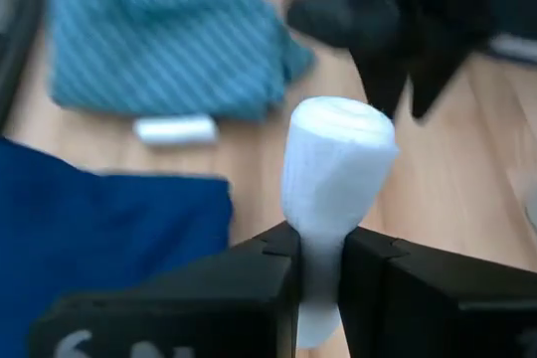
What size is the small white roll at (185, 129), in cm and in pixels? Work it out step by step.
Physical size ≈ 8.1 cm
Edges: (135, 132), (216, 128)
Apparent size = √((216 − 135)² + (132 − 128)²) = 81 px
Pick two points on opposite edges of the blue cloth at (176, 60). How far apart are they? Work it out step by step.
Physical size ≈ 26.1 cm
Edges: (53, 60), (312, 60)
Apparent size = 312 − 53 = 259 px
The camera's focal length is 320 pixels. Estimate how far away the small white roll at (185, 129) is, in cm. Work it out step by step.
Depth = focal length × physical size / apparent size = 320 × 8.1 / 81 = 32.0 cm
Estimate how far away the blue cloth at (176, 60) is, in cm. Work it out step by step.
Depth = focal length × physical size / apparent size = 320 × 26.1 / 259 = 32.2 cm
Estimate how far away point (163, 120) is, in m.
0.32
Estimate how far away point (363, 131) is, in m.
0.08
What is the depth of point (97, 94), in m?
0.32
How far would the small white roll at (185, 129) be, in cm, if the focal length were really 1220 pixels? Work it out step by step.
Depth = focal length × physical size / apparent size = 1220 × 8.1 / 81 = 122.0 cm
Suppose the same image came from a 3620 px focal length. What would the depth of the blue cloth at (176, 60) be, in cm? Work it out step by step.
Depth = focal length × physical size / apparent size = 3620 × 26.1 / 259 = 364.8 cm
